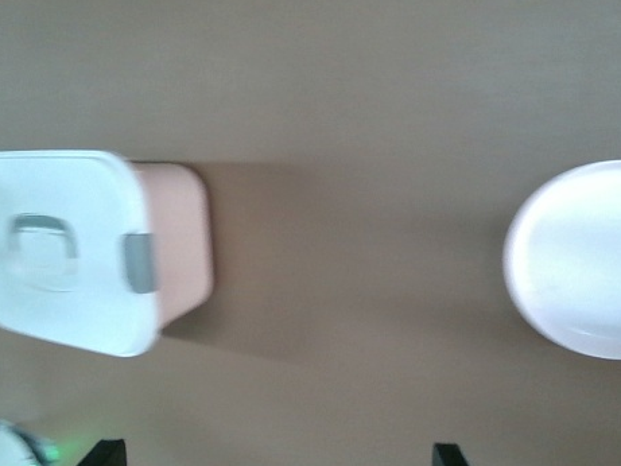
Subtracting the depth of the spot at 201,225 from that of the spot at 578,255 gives -19cm.
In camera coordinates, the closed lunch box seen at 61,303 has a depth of 64cm.
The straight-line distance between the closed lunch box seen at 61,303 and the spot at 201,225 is 20cm.
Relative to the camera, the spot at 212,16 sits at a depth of 64cm.
